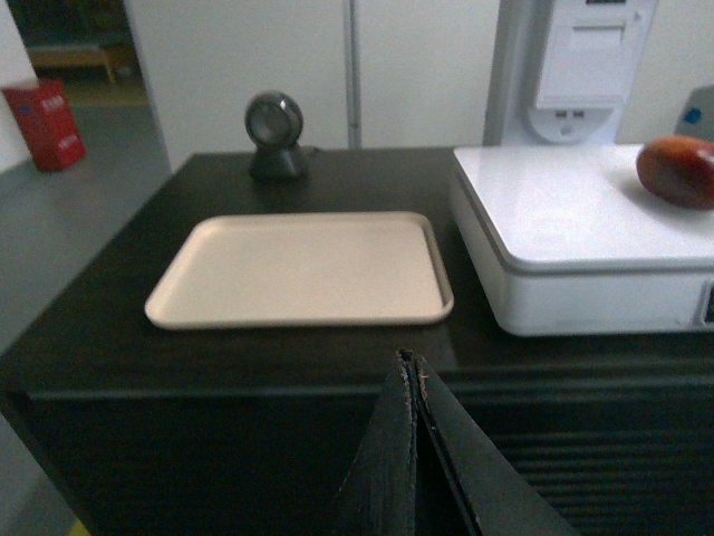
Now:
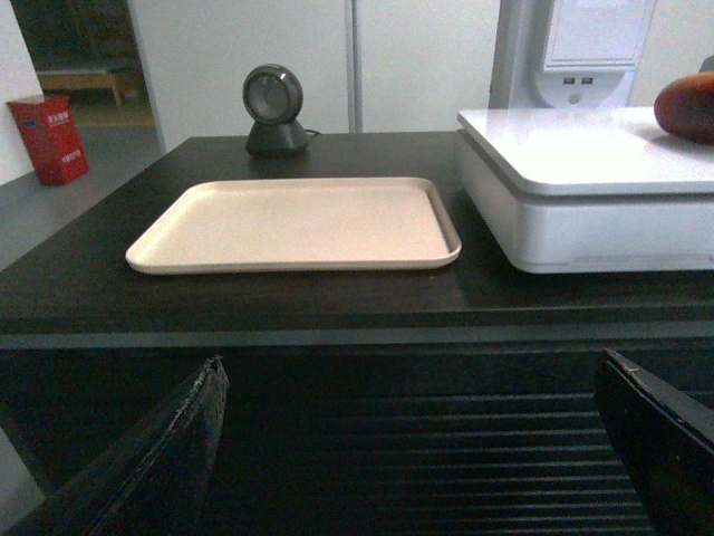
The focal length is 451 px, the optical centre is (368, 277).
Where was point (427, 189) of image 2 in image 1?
[424, 227]
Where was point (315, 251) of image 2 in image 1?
[319, 301]
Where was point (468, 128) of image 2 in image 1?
[461, 173]
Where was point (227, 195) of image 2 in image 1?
[233, 231]
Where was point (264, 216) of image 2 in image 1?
[270, 256]
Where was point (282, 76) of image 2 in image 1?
[283, 104]
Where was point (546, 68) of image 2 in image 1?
[538, 105]
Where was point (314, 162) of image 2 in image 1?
[315, 186]
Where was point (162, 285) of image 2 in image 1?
[181, 339]
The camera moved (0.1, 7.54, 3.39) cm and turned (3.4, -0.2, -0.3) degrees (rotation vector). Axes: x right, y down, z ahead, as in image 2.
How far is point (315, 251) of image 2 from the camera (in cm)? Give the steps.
Match in image 1: (319, 301)
Lens distortion: small
With the camera's turn undone = (319, 301) rotated by (-3.4, 0.2, 0.3) degrees = (320, 328)
Shift in y = 328 - 251 = 77 px
Pixels from centre = 328 - 277 = 51 px
Depth = (focal length * move down - pixels from centre * move ahead) / shift = (451 * 7.54 - 51 * 3.39) / 77 = (3400.54 - 172.89) / 77 = 3227.65 / 77 = 41.9 cm
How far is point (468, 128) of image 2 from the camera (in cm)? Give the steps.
Match in image 1: (461, 173)
Lens distortion: small
With the camera's turn undone = (461, 173) rotated by (-3.4, 0.2, 0.3) degrees = (462, 201)
Shift in y = 201 - 128 = 73 px
Pixels from centre = 201 - 277 = -76 px
Depth = (focal length * move down - pixels from centre * move ahead) / shift = (451 * 7.54 - (-76) * 3.39) / 73 = (3400.54 - (-257.64)) / 73 = 3658.18 / 73 = 50.1 cm
